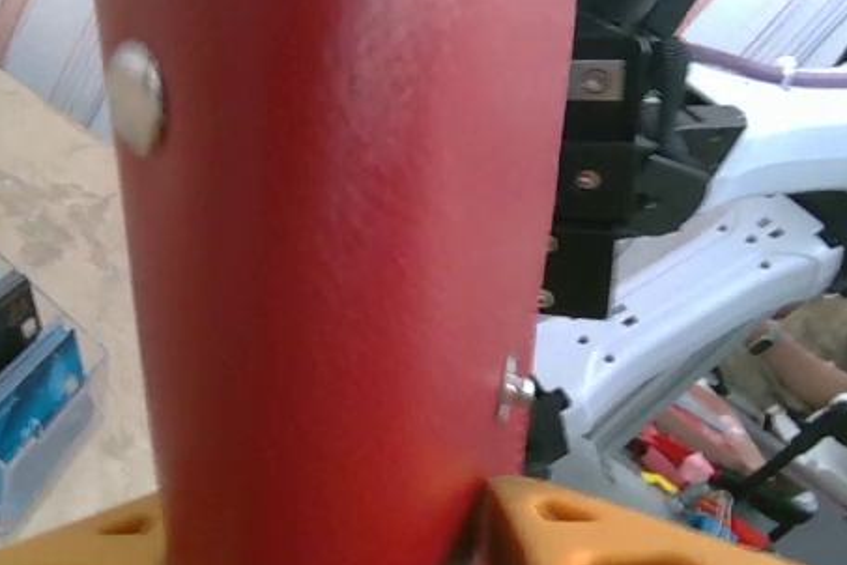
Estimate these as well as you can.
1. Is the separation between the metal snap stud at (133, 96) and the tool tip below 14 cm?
yes
